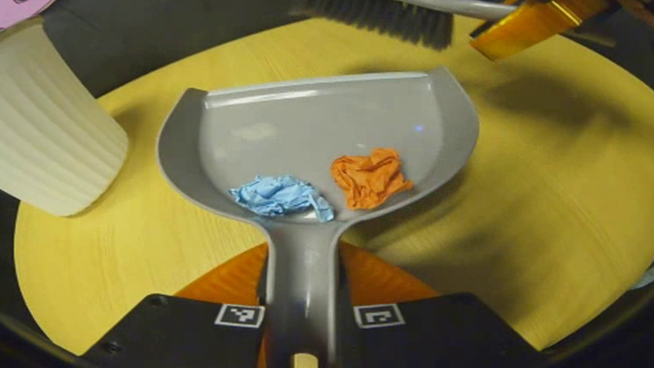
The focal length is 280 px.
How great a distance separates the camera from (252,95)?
200 millimetres

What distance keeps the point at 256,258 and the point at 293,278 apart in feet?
0.071

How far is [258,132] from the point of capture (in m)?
0.193

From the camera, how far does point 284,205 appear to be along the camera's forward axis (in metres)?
0.166

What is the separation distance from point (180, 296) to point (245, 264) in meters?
0.036

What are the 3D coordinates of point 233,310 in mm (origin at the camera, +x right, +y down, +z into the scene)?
(-28, 47, 76)

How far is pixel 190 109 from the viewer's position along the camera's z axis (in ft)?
0.619

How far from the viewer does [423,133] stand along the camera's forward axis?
0.598 ft

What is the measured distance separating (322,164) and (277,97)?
0.237 ft

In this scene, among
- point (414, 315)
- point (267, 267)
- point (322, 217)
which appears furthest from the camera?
point (322, 217)

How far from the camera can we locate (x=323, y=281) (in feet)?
0.369

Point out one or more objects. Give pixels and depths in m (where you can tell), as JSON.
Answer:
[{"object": "grey dustpan", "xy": [320, 127], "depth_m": 0.191}, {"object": "orange paper wad", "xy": [370, 177], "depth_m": 0.168}, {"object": "broom", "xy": [389, 5]}, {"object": "yellow table", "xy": [579, 179]}, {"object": "blue paper wad", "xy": [281, 197], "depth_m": 0.169}, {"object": "white ribbed bin", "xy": [19, 122]}]

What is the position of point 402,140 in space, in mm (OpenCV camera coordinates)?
(53, -33, 182)

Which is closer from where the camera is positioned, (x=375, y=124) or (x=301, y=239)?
(x=301, y=239)

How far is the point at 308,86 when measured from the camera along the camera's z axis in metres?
0.197

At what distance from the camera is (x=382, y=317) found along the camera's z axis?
0.074 m

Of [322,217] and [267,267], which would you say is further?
[322,217]

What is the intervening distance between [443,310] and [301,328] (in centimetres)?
5.7
